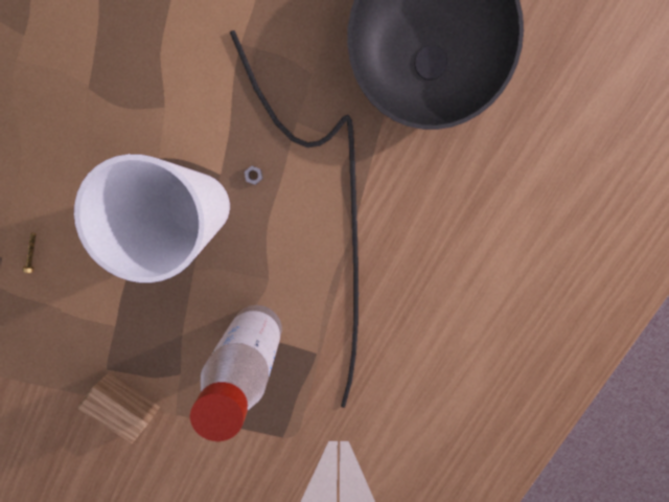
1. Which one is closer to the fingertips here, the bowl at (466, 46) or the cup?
The cup.
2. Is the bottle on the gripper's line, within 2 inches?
No.
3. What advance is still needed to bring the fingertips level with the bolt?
6.8 inches.
